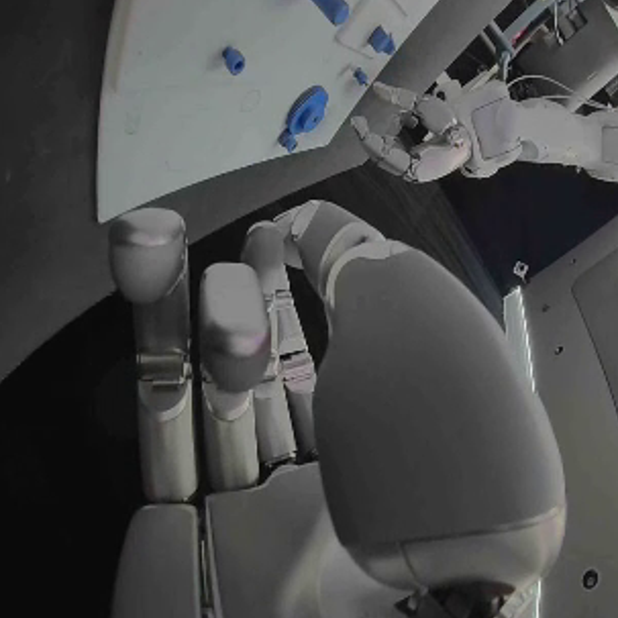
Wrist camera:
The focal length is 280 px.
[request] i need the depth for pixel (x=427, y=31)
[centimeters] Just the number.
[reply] 34.2
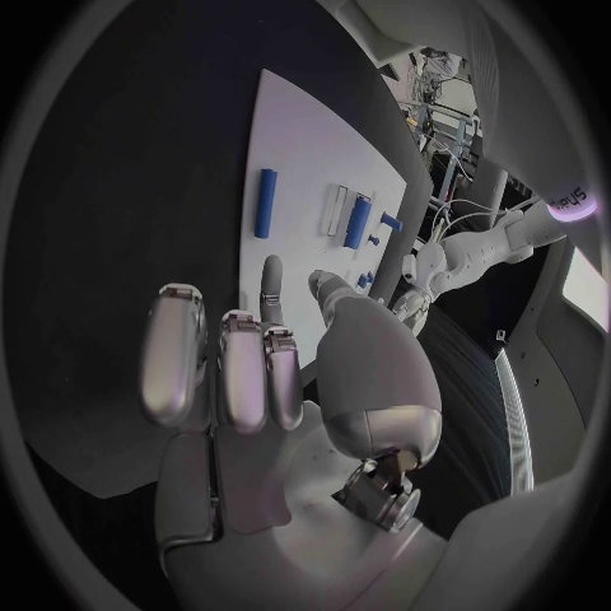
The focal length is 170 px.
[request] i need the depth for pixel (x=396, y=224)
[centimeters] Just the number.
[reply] 28.8
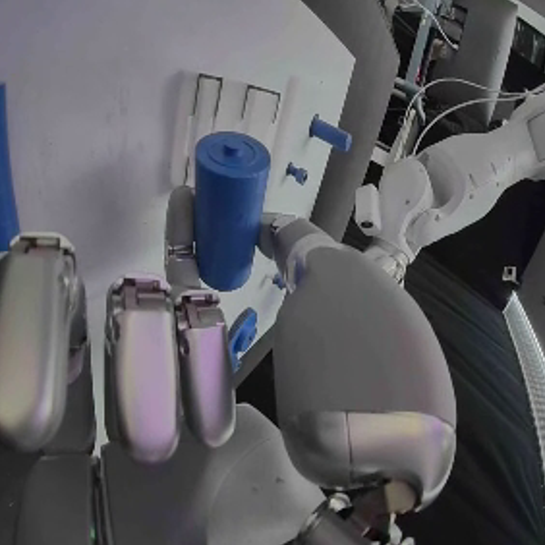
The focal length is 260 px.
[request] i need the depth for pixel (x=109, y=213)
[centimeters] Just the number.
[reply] 11.7
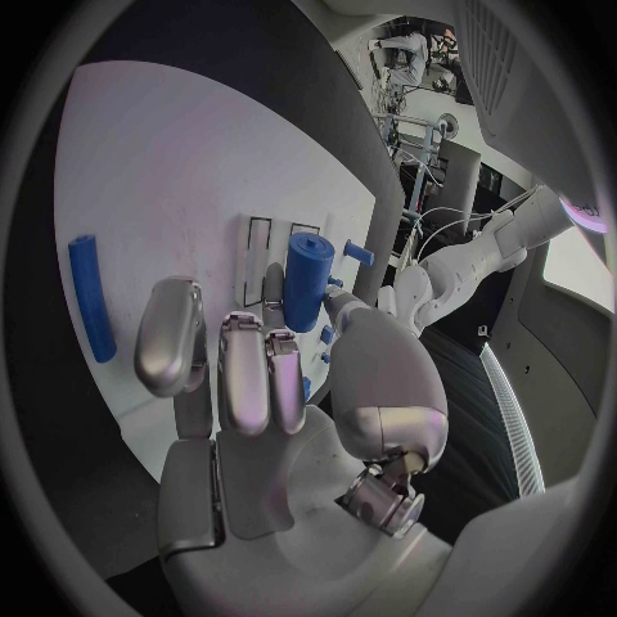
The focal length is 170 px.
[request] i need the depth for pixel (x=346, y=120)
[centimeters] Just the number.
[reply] 15.9
